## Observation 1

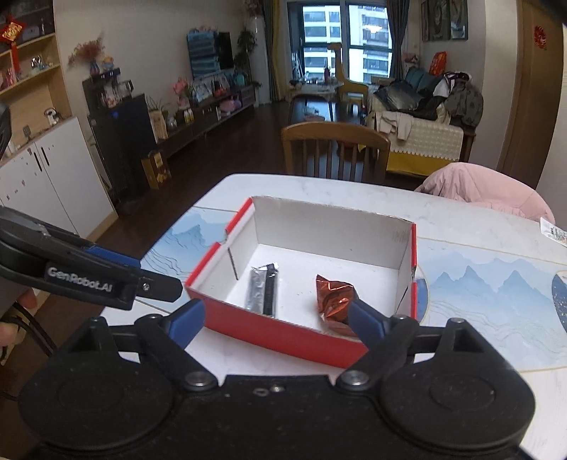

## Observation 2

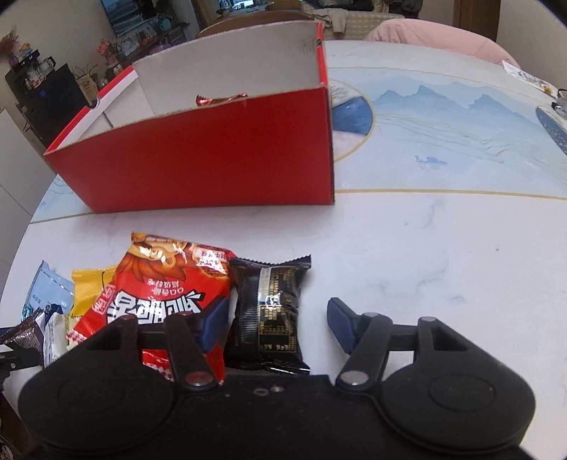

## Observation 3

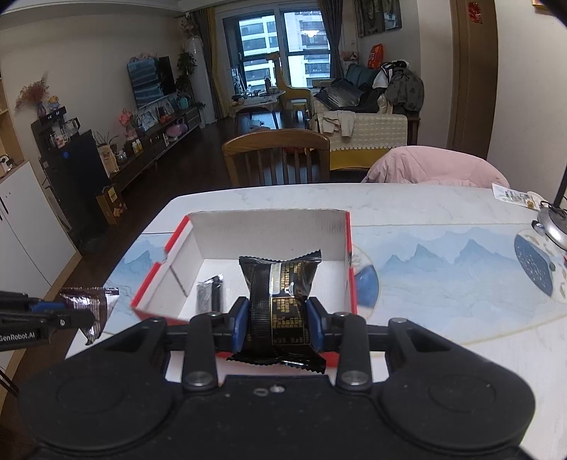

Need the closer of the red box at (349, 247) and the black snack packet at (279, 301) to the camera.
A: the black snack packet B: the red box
A
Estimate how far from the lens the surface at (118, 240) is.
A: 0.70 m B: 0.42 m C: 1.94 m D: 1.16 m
C
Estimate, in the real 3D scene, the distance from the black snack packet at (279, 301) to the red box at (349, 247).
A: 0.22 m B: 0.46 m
A
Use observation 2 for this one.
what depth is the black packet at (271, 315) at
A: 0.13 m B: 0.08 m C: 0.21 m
A
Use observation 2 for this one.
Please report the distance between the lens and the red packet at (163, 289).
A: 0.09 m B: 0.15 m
B
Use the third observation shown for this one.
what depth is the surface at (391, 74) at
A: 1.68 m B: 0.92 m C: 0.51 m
A
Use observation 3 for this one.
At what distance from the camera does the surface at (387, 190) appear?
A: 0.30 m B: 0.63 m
B
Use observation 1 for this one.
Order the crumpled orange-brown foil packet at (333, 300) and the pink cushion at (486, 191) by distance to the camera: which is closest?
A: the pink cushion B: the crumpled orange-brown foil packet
B
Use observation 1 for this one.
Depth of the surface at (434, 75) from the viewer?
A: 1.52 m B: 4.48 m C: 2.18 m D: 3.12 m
C
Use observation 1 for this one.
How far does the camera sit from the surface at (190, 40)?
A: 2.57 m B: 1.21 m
A
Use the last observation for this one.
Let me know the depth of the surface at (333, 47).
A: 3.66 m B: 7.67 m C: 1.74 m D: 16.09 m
A
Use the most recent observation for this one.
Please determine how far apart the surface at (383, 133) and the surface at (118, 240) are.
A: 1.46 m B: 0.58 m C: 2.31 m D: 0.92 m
C
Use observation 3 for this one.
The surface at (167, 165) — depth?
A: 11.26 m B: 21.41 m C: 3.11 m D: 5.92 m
C
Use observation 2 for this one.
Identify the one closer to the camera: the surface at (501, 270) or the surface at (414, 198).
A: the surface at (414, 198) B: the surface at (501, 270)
B
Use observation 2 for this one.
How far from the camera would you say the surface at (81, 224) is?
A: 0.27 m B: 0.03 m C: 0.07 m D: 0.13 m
A
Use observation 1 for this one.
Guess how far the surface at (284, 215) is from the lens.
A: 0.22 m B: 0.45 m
B
